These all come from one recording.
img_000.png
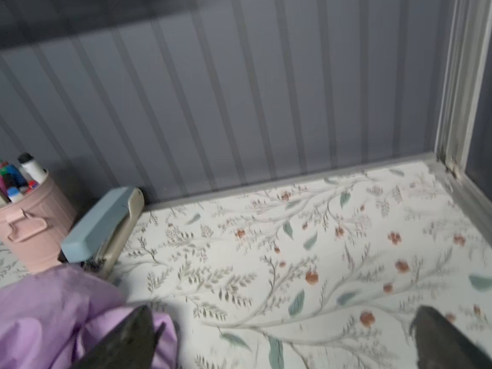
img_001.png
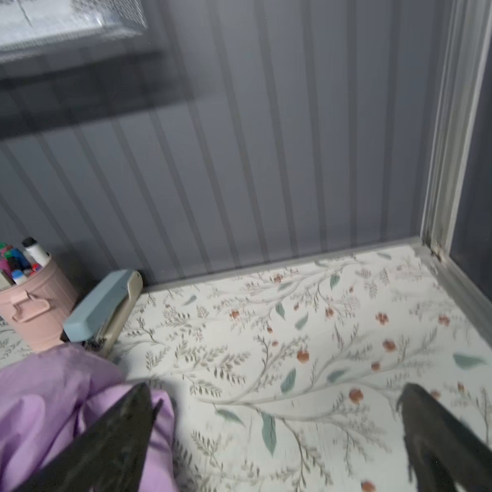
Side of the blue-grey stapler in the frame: left.
